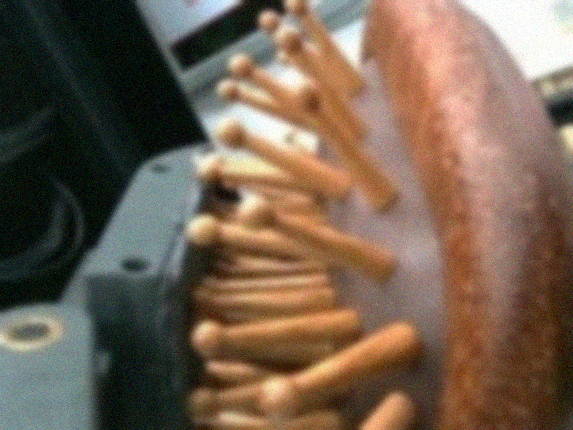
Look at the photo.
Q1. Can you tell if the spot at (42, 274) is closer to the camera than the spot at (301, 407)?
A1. No

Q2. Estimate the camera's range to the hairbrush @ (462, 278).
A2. 7.2 cm

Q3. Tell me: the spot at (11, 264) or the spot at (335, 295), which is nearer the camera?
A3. The spot at (335, 295)

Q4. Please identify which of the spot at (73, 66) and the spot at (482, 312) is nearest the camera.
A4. The spot at (482, 312)

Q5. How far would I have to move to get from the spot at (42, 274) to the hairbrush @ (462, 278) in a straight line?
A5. 144.1 cm

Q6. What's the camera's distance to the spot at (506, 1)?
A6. 135.5 cm

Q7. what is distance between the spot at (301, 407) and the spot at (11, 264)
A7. 140.5 cm

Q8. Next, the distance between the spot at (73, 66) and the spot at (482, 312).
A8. 142.4 cm

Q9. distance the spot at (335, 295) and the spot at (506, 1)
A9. 138.5 cm

